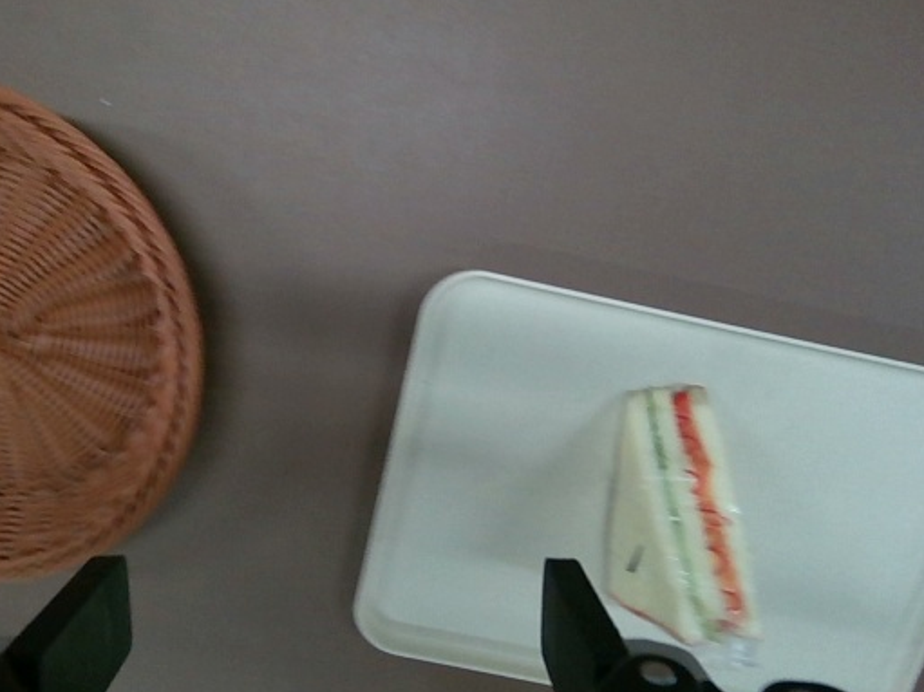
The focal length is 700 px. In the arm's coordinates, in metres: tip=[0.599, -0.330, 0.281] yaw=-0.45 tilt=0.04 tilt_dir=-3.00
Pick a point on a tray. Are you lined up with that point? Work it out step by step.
Tray: pixel (514, 441)
Going straight down, the gripper lands at: (387, 341)
Offset right in the picture ≈ 0.080 m
Offset up in the picture ≈ -0.066 m
Picture right, in the arm's axes = (cos(yaw), sin(yaw)) = (cos(-0.45), sin(-0.45)) = (0.900, -0.435)
Picture up, in the arm's axes = (-sin(yaw), cos(yaw)) = (0.435, 0.900)
Move = offset right · picture right + offset up · picture up = 0.080 · (0.900, -0.435) + (-0.066) · (0.435, 0.900) = (0.043, -0.094) m
Goal = tip + move = (0.599, -0.330) + (0.043, -0.094) = (0.642, -0.424) m
Length of the move = √(0.043² + (-0.094)²) = 0.103 m
Lined up (within 0.02 m)? 0.103 ≥ 0.02, so no
